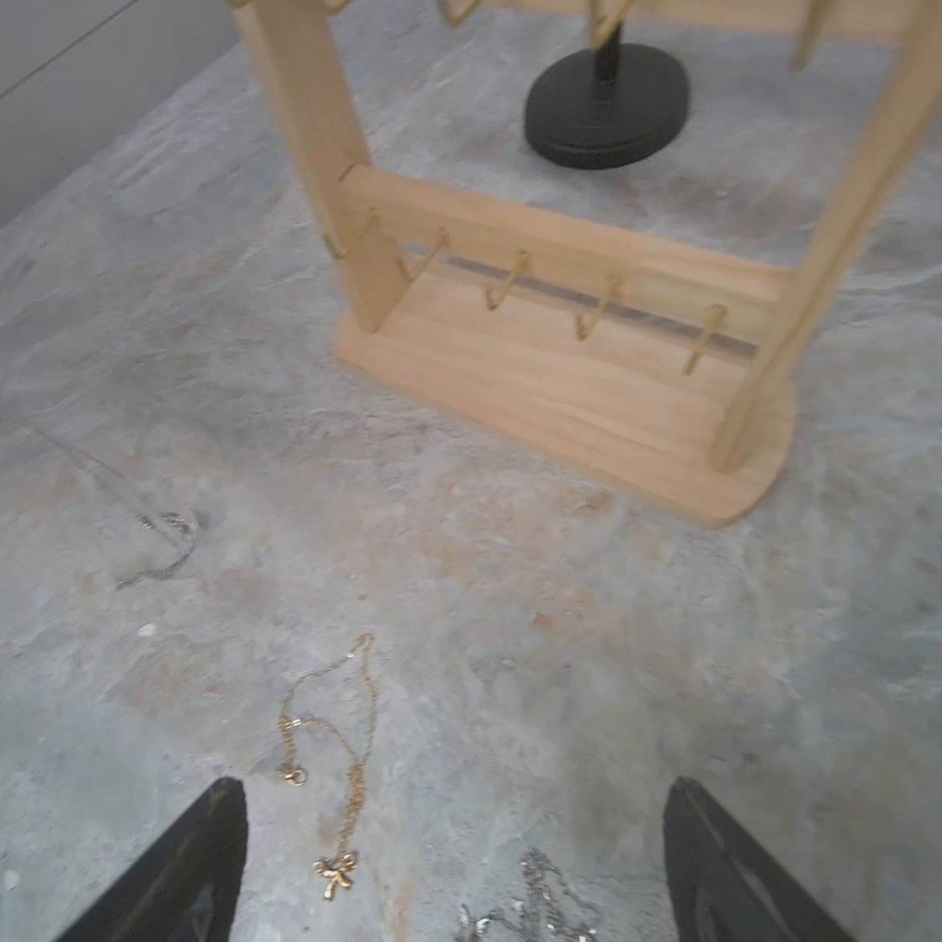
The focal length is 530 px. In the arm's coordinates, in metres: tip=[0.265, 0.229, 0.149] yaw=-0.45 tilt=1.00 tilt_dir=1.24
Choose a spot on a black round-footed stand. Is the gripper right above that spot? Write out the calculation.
Black round-footed stand: at (607, 111)
Spot straight below the gripper: (514, 815)
Error right in the image ≈ 0.090 m
Error up in the image ≈ 0.407 m
Image right, in the arm's axes = (cos(yaw), sin(yaw)) = (cos(-0.45), sin(-0.45)) = (0.900, -0.435)
Image up, in the arm's axes = (-sin(yaw), cos(yaw)) = (0.435, 0.900)
Move = error right × image right + error up × image up = 0.090 × (0.900, -0.435) + 0.407 × (0.435, 0.900) = (0.258, 0.327) m
Target = tip + move = (0.265, 0.229) + (0.258, 0.327) = (0.523, 0.556) m
Distance to move = √(0.258² + 0.327²) = 0.417 m
Lined up (within 0.02 m)? 0.417 ≥ 0.02, so no
